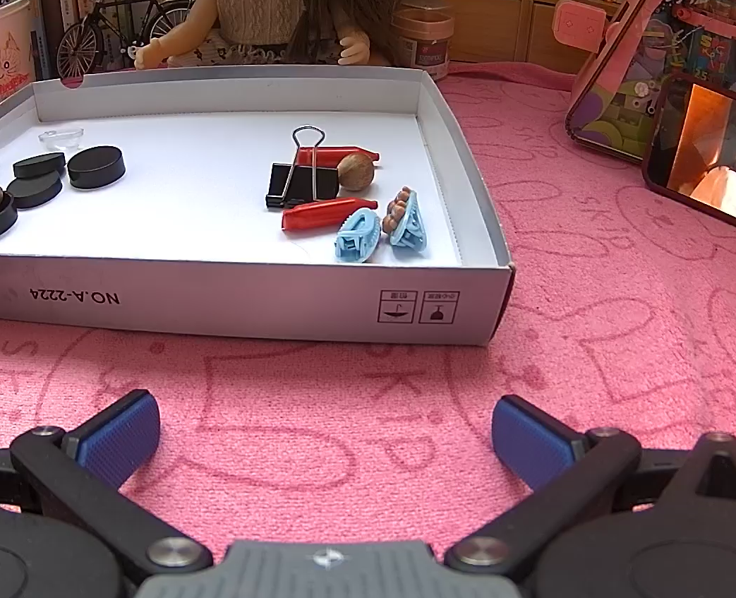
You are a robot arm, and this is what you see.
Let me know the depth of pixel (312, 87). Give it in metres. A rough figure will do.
Estimated at 0.35 metres.
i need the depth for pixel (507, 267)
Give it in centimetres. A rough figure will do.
I'd say 17 centimetres.
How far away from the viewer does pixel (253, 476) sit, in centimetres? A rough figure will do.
I'd estimate 15 centimetres.
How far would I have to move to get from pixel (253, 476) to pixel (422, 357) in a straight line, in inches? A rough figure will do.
About 3 inches.
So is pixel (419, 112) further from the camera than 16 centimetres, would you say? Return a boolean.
true
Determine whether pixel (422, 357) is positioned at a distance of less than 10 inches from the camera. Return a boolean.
true
